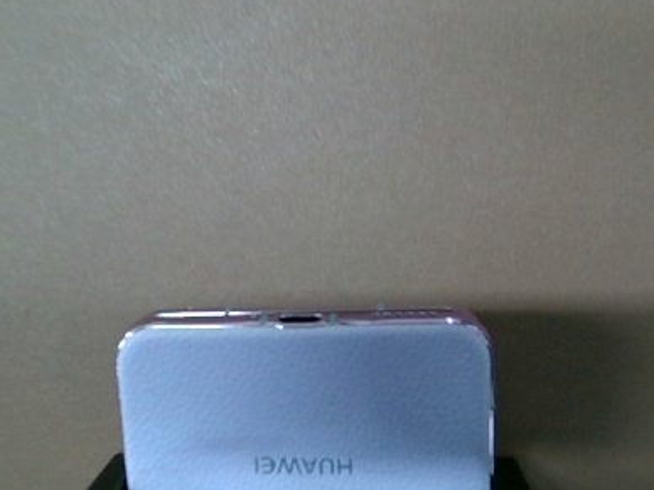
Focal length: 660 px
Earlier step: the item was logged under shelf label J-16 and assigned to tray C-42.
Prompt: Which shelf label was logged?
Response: J-16

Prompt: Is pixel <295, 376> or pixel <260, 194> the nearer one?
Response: pixel <295, 376>

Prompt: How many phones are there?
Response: There is one phone.

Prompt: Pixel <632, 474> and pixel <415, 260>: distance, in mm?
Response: 70 millimetres

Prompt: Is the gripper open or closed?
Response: closed around the phone

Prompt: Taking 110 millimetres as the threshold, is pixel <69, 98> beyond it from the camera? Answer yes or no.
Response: yes

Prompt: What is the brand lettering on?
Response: the back of the phone

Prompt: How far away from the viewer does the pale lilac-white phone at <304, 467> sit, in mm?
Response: 128 millimetres

